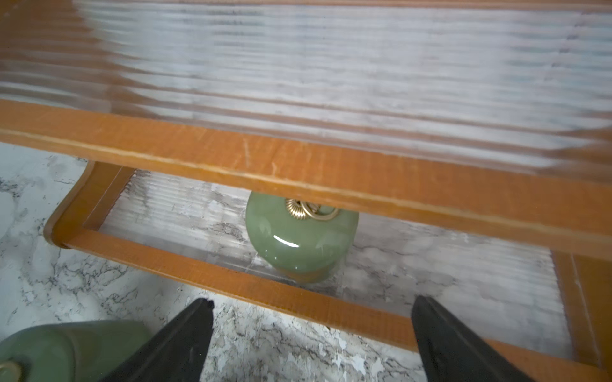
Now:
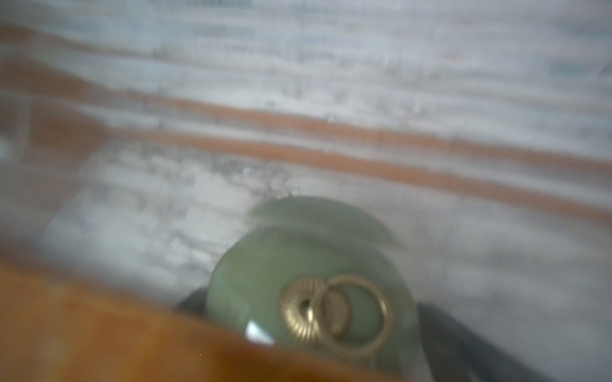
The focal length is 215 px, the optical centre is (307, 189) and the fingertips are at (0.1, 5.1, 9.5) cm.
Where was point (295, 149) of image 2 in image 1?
[299, 136]
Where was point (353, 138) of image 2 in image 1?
[343, 129]
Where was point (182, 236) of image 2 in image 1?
[218, 198]
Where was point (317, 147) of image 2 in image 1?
[316, 132]
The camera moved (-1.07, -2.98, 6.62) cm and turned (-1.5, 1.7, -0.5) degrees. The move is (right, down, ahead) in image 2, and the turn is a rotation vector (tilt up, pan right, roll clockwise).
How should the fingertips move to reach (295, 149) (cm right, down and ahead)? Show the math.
Match in image 1: (299, 136)
Lens distortion: small, but non-square pixels can throw off triangulation
Depth by eye ≈ 20.3 cm
Right of the camera ≈ -1.2 cm
Down from the camera ≈ -3.5 cm
Offset = (right, down, depth) - fingertips = (-1.2, -3.5, 20.3) - (0.1, 5.1, 9.5) = (-1.3, -8.6, 10.8) cm
Is that point where the fingertips would close? no
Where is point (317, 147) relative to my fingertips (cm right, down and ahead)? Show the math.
Match in image 1: (316, 132)
Lens distortion: small, but non-square pixels can throw off triangulation
Depth by eye ≈ 20.3 cm
Right of the camera ≈ 1.0 cm
Down from the camera ≈ -3.7 cm
Offset = (right, down, depth) - fingertips = (1.0, -3.7, 20.3) - (0.1, 5.1, 9.5) = (0.9, -8.8, 10.8) cm
Is that point where the fingertips would close? no
